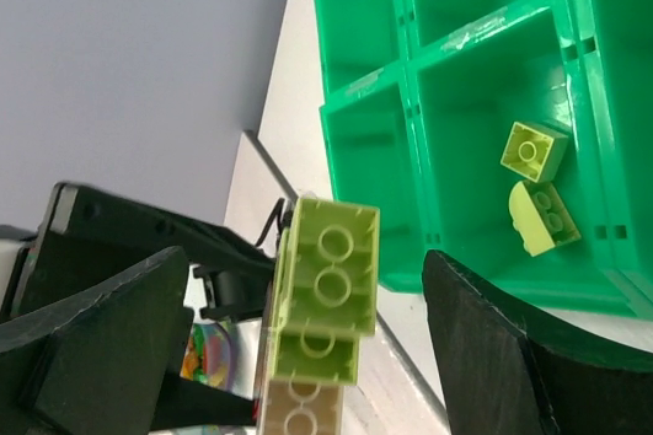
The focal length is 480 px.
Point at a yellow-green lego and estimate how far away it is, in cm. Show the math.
Pixel: (534, 152)
Edges: (508, 142), (560, 162)
Span in pixels = sqrt((560 - 508)^2 + (162 - 142)^2) = 56 px
Actual span ≈ 3.5 cm
Distance = focal length * actual span / span in pixels = 480 * 3.5 / 56 = 30.0 cm
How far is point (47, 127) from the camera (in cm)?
65.9
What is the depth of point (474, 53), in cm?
29.5
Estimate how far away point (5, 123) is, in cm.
63.2
